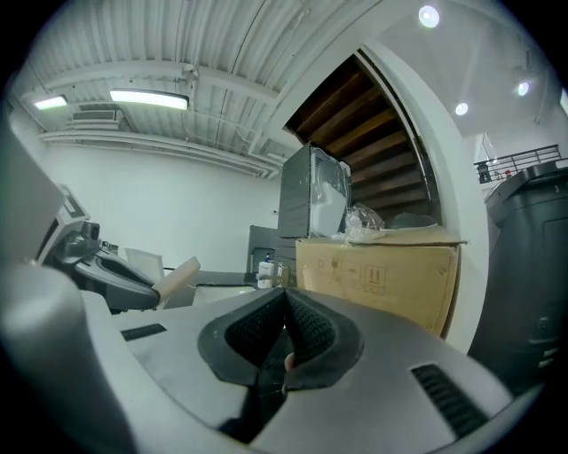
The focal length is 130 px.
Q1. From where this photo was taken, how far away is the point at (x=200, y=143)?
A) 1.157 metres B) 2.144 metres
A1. B

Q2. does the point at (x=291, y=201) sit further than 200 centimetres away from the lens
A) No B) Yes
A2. A

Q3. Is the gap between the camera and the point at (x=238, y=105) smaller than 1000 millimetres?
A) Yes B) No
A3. B

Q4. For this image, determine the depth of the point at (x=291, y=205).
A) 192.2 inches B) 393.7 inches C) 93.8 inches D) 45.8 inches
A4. D

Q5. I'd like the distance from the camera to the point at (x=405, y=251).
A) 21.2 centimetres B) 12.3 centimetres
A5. A

